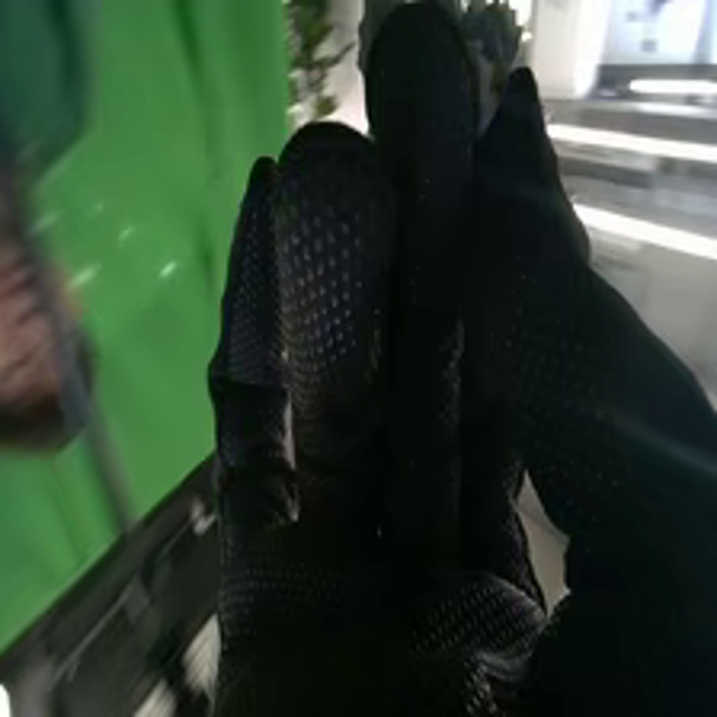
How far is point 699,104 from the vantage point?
283.3 centimetres

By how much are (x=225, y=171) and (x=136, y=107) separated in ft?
0.91

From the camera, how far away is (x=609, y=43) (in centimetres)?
312.9

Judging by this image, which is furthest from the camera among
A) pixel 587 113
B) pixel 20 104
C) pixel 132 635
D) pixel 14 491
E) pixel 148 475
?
pixel 587 113

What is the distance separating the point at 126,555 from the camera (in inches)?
88.70

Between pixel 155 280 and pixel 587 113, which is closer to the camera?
pixel 155 280

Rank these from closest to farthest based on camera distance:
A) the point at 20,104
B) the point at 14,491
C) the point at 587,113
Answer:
the point at 20,104
the point at 14,491
the point at 587,113

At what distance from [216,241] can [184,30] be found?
1.219ft

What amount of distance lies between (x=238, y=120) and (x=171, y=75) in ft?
0.71

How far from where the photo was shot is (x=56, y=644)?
207.7 cm

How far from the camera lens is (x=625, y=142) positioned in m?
3.13

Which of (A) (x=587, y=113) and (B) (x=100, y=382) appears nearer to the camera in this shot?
(B) (x=100, y=382)

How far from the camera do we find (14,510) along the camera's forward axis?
98.4cm

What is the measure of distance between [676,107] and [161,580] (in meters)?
4.30

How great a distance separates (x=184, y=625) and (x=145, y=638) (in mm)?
221

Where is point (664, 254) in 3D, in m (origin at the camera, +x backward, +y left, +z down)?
(-3.035, -2.560, -0.484)

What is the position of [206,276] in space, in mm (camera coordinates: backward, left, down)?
(-1250, 539, -154)

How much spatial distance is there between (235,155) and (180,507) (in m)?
1.65

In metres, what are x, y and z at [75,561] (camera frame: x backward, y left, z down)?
(-1.110, 0.888, 0.359)

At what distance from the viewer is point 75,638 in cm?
209.8

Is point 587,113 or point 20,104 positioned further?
point 587,113

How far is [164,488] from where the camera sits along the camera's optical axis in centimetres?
128.3

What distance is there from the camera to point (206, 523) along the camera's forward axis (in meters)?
2.30
